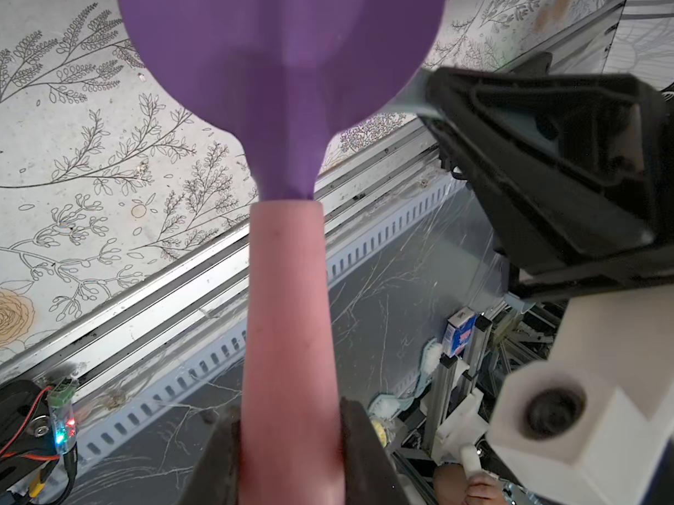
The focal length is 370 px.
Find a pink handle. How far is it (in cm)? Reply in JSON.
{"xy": [290, 500], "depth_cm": 6.9}
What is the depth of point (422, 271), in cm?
52.4
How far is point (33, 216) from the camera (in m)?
0.204
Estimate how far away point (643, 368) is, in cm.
11.1
